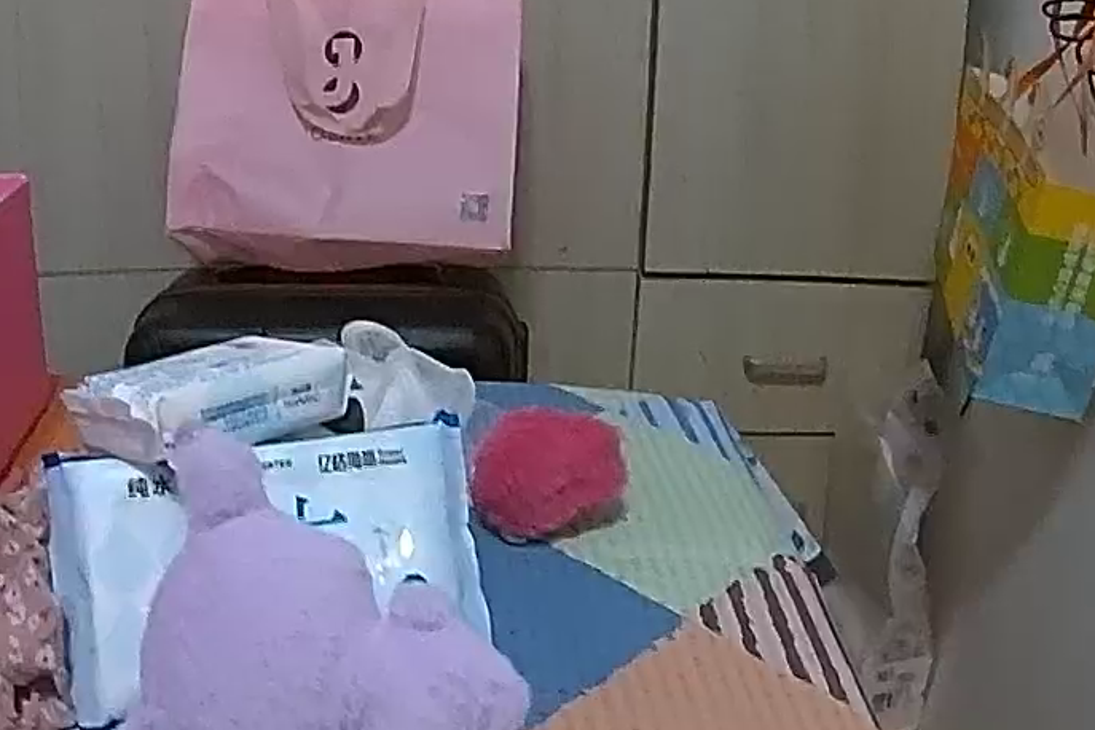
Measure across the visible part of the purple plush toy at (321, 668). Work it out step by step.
True size ≈ 9.9 cm
Edges: (148, 618), (519, 727)
Size in pixels = sqrt((519 - 148)^2 + (727 - 618)^2) = 387 px
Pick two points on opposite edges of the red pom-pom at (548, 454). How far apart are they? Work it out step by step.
True size ≈ 4.8 cm
Edges: (548, 408), (548, 536)
Size in pixels = 536 - 408 = 128 px
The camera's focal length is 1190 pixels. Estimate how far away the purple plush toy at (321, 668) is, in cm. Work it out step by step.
Distance from the camera = focal length * true size / size in pixels = 1190 * 9.9 / 387 = 30.4 cm
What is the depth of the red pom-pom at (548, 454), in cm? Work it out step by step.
Distance from the camera = focal length * true size / size in pixels = 1190 * 4.8 / 128 = 44.6 cm
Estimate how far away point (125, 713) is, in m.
0.323
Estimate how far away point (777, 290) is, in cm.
124.8
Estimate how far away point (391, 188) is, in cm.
103.6
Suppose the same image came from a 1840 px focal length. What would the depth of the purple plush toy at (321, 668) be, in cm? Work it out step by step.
Distance from the camera = focal length * true size / size in pixels = 1840 * 9.9 / 387 = 47.1 cm
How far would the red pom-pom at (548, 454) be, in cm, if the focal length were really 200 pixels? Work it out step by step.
Distance from the camera = focal length * true size / size in pixels = 200 * 4.8 / 128 = 7.5 cm
